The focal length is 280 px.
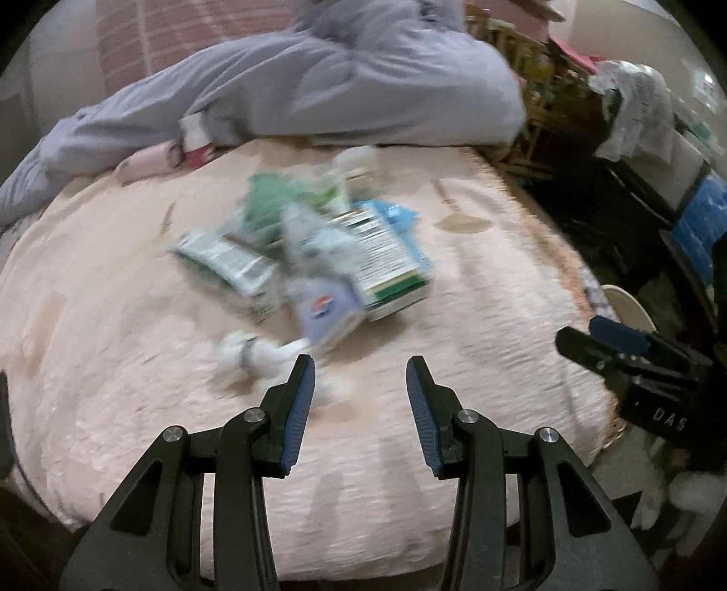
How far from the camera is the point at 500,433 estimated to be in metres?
0.068

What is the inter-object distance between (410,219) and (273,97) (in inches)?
11.10

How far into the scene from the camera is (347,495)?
13.9cm

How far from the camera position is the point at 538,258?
276mm

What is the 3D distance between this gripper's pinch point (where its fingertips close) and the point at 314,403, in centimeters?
7.1

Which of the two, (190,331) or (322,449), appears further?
(190,331)

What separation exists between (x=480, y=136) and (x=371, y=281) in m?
0.339

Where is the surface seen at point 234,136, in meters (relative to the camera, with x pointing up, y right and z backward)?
(0.285, -0.222, -0.401)

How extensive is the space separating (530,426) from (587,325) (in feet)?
0.450

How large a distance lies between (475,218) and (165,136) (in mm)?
544

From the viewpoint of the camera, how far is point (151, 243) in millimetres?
284

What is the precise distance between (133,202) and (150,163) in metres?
0.085

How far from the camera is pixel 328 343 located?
20.2 centimetres

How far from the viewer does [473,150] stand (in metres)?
0.387

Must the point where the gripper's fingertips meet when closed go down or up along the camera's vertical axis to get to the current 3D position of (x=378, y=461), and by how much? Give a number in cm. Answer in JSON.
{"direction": "down", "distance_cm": 6.7}

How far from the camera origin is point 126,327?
8.28 inches

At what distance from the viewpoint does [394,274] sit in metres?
0.200

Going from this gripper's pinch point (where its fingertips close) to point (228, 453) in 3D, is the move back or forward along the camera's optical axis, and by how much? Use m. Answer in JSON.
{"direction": "back", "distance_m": 0.070}

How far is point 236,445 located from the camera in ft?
0.209

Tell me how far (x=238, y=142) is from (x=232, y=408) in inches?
17.55

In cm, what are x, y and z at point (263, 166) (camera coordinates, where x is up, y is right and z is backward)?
(19.7, -14.5, -37.1)

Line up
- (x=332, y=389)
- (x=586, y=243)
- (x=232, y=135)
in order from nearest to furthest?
(x=332, y=389) < (x=232, y=135) < (x=586, y=243)

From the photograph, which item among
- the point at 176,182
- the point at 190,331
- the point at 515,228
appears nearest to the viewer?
the point at 190,331

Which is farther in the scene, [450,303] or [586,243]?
[586,243]

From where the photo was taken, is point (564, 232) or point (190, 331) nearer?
point (190, 331)

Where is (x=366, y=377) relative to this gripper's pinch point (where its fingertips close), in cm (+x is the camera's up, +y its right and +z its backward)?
(-2.2, 0.5, -6.3)

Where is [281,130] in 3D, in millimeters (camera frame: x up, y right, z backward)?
(260, -122, -370)
